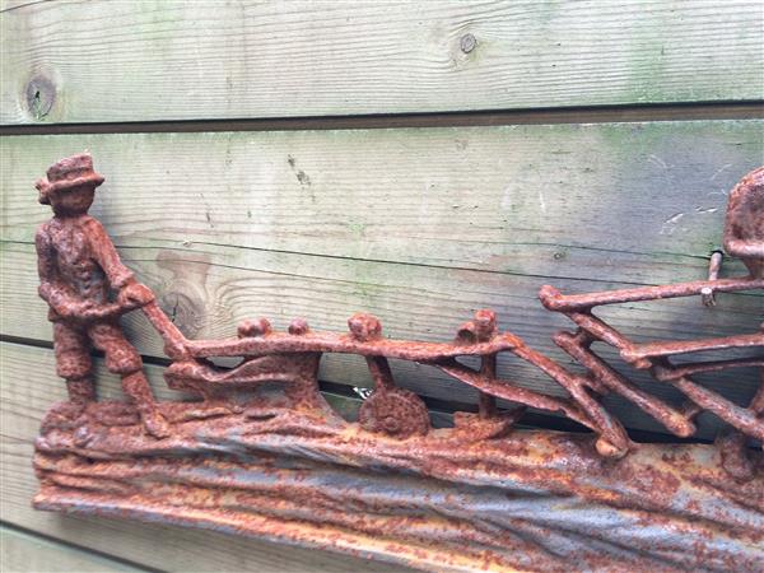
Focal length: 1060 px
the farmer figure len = 17.7cm.
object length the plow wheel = 3.8cm.
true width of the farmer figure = 6.0cm.
